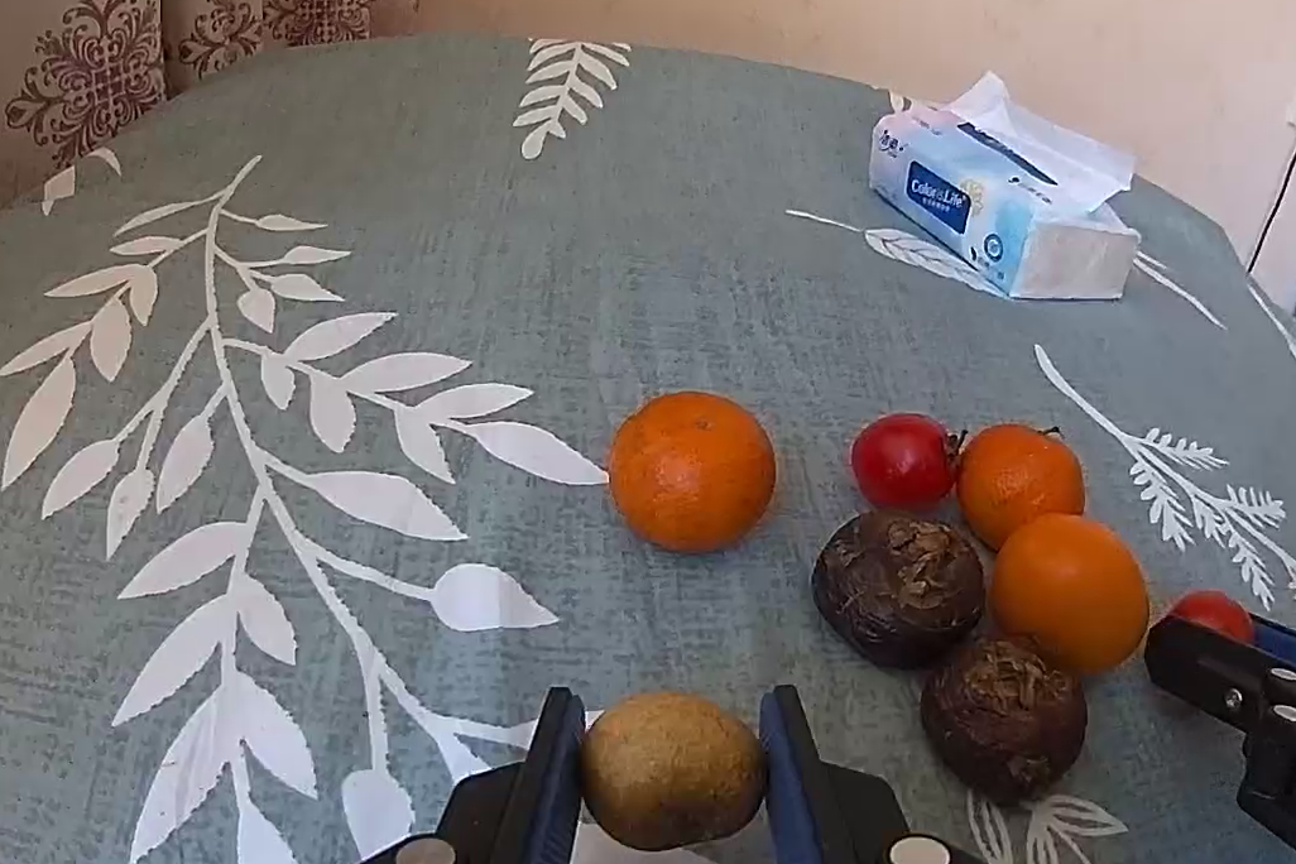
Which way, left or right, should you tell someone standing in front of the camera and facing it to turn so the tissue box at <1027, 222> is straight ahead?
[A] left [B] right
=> A
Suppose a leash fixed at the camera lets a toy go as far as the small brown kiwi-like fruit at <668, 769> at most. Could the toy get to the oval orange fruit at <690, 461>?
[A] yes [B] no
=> B
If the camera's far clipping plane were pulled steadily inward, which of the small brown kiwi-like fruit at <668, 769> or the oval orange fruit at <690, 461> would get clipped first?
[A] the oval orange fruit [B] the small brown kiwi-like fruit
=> A
